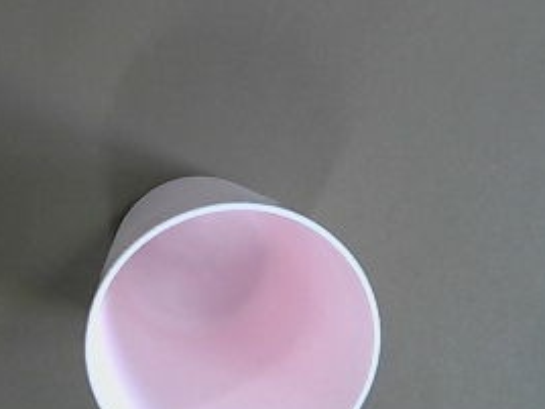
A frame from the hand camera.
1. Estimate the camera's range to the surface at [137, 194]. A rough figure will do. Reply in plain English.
The surface at [137, 194] sits 31 cm from the camera.
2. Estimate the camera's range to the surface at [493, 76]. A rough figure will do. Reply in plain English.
The surface at [493, 76] sits 33 cm from the camera.
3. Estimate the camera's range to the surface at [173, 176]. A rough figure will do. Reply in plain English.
The surface at [173, 176] sits 31 cm from the camera.
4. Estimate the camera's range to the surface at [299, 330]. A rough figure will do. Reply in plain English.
The surface at [299, 330] sits 30 cm from the camera.
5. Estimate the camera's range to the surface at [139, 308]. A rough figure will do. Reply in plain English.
The surface at [139, 308] sits 32 cm from the camera.
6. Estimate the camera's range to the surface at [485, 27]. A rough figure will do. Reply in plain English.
The surface at [485, 27] sits 32 cm from the camera.
